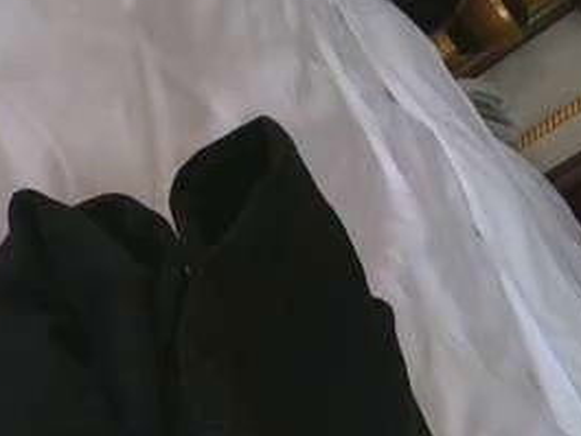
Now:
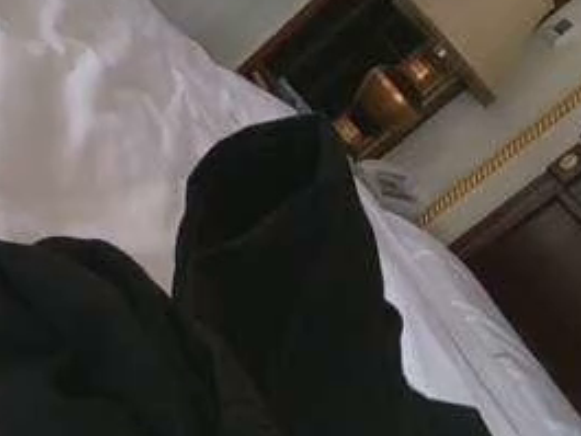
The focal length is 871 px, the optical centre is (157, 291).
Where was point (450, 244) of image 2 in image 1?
[548, 171]
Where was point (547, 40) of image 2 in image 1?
out of view
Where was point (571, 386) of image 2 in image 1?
out of view
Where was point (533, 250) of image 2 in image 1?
out of view
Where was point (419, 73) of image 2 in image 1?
out of view
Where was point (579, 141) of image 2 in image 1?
out of view
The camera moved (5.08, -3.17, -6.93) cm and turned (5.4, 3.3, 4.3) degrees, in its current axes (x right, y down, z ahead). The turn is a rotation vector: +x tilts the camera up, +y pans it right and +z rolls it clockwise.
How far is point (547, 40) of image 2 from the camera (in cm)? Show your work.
Match in image 1: out of view, so can't triangulate
Depth ≈ 266.7 cm
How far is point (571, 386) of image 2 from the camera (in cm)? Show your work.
Match in image 1: out of view, so can't triangulate
Depth ≈ 203.0 cm
